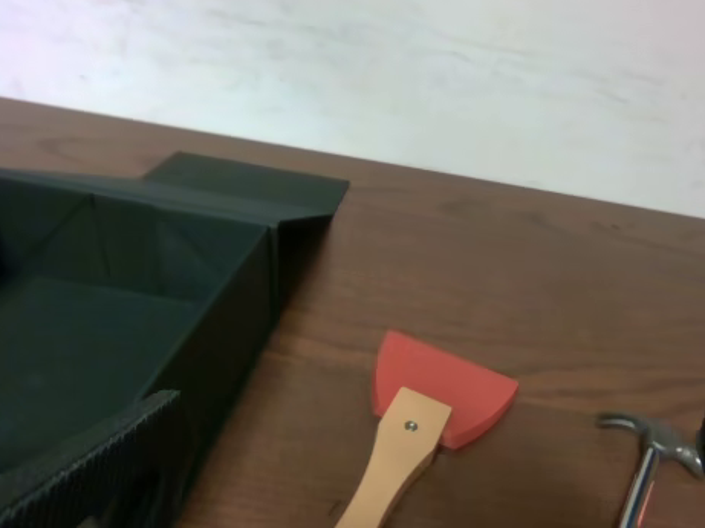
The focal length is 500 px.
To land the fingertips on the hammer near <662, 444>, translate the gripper 6.0 inches to the right, 6.7 inches down and 6.4 inches forward.
